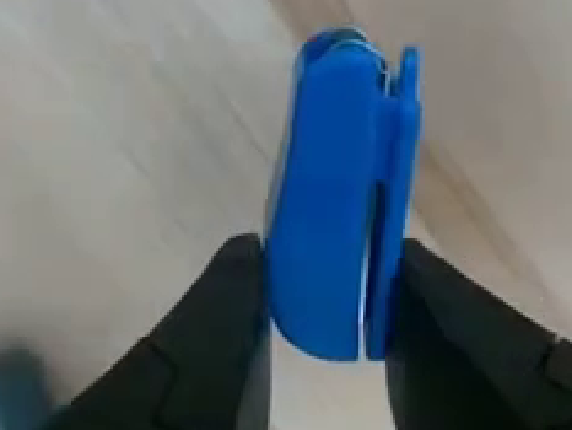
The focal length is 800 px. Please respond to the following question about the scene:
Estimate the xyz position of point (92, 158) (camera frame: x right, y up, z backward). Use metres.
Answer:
(-0.035, 0.010, -0.141)

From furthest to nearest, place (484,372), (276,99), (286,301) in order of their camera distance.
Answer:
(276,99), (286,301), (484,372)

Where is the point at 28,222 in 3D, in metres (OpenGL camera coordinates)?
(-0.048, -0.001, -0.148)

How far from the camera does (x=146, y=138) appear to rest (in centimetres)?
13.8

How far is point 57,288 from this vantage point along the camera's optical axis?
151mm

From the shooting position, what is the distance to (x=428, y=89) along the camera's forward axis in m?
0.13

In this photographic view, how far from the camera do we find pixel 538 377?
0.07m

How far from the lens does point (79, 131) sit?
0.14 m

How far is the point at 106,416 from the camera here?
6.3 cm

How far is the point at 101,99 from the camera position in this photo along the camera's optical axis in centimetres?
13.8

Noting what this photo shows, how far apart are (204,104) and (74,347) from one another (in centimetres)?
5.5

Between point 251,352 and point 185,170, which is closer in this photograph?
point 251,352

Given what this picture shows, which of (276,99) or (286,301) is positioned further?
(276,99)

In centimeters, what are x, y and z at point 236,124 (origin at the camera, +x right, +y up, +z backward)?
(-0.8, 1.6, -13.5)

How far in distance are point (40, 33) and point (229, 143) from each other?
0.04 meters

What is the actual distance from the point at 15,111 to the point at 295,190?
7.0 centimetres

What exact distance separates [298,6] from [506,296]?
59 millimetres

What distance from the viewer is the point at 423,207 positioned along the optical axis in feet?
0.44

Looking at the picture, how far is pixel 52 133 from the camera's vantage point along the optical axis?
0.14 m

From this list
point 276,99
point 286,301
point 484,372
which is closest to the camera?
point 484,372

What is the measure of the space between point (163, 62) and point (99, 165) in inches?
0.89

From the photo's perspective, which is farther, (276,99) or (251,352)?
(276,99)

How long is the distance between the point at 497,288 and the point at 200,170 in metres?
0.05
